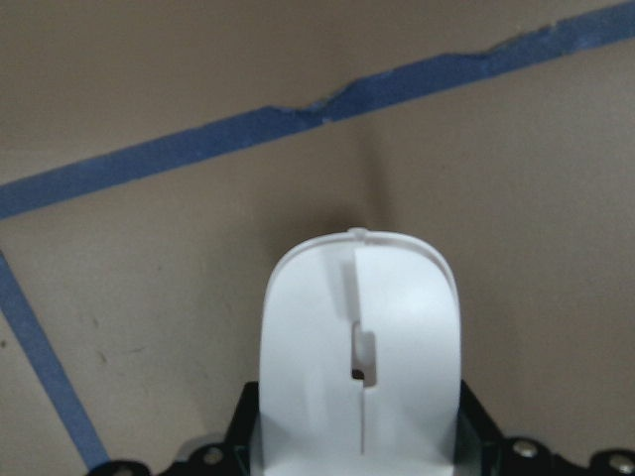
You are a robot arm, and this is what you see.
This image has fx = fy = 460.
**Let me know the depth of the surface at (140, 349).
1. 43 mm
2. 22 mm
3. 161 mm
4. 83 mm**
3

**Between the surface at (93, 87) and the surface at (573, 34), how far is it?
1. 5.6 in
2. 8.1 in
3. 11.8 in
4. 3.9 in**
1

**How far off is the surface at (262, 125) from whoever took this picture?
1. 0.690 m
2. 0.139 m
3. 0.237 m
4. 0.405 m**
2

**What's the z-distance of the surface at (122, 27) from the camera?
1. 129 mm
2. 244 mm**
1

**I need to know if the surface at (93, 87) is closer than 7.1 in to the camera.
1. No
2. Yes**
2

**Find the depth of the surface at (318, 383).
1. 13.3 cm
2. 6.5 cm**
1

